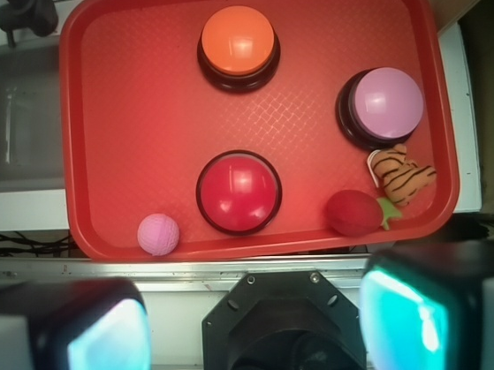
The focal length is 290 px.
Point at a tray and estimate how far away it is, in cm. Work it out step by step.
Location: (156, 143)
Opposite edges: (64, 132), (447, 97)
Apparent size = sqrt((447 - 64)^2 + (132 - 97)^2) = 385 px
Physical size ≈ 41.2 cm
Distance from the camera = focal length * physical size / apparent size = 290 * 41.2 / 385 = 31.0 cm
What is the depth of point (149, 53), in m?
0.321
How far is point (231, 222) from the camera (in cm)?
27.6
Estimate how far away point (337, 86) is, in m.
0.319
